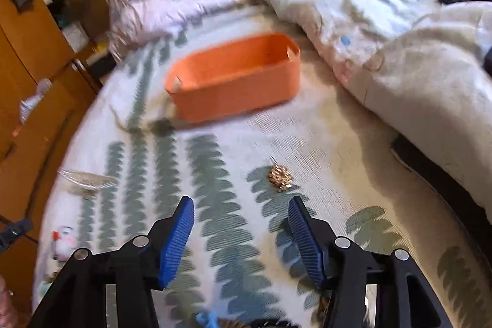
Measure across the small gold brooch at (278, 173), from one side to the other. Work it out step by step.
Real span ≈ 2.4 cm
Edge pixels: (271, 184), (285, 166)
Span in pixels = √((285 - 271)² + (184 - 166)²) = 23 px
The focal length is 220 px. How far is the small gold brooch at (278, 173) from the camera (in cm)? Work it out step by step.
Depth = focal length × real span / span in pixels = 220 × 2.4 / 23 = 23.0 cm
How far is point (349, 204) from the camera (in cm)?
18.4
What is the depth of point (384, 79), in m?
0.19
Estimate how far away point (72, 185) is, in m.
0.34
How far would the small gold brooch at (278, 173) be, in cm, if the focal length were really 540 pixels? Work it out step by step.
Depth = focal length × real span / span in pixels = 540 × 2.4 / 23 = 56.3 cm
